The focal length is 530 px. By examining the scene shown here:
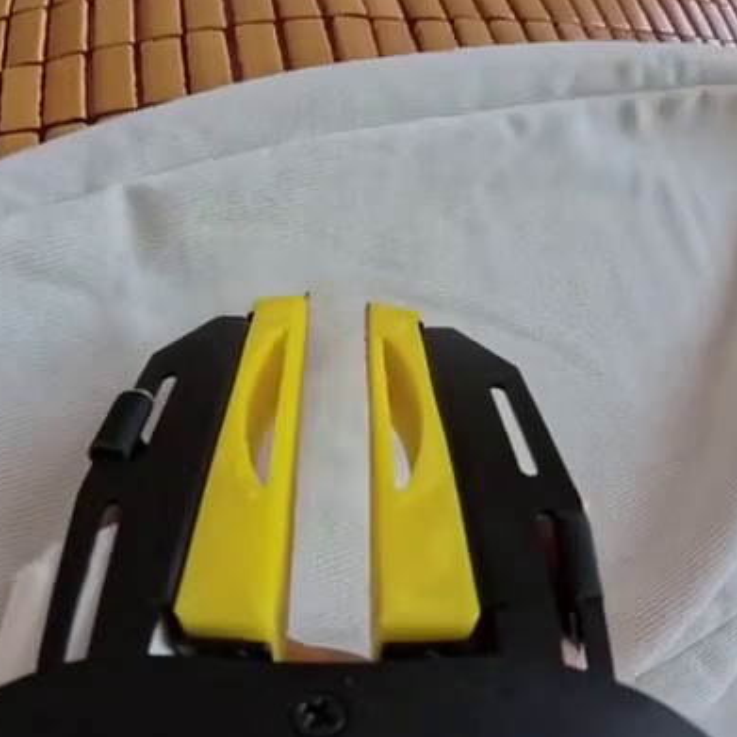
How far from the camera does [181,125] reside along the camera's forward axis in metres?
0.203

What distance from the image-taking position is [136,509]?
0.243 ft

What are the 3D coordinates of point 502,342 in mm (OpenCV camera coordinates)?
(58, -11, 227)

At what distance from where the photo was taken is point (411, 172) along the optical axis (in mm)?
229

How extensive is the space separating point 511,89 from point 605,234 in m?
0.090

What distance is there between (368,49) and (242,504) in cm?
27.8

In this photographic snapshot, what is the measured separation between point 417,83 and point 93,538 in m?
0.237

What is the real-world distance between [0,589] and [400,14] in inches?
14.19

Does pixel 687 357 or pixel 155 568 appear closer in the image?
pixel 155 568

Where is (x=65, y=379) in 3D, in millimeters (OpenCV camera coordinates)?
(-114, 7, 181)

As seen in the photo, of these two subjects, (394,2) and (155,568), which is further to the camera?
(394,2)

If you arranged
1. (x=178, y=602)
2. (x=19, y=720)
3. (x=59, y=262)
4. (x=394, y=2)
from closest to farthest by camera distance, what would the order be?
(x=19, y=720) < (x=178, y=602) < (x=59, y=262) < (x=394, y=2)

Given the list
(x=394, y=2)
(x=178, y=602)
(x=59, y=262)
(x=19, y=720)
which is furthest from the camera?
(x=394, y=2)

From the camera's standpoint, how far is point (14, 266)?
178mm

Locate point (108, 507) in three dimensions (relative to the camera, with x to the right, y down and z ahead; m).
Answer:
(-0.039, 0.022, 0.074)

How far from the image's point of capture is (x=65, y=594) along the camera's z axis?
0.063 meters

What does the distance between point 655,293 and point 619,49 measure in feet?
0.506

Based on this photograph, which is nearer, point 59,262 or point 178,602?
point 178,602

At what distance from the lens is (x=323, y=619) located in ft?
0.609

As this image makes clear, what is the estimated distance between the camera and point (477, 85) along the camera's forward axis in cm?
23.9

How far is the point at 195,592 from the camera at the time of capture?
0.066m

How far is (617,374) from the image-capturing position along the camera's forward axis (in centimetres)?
23.7

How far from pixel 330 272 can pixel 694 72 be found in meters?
0.292
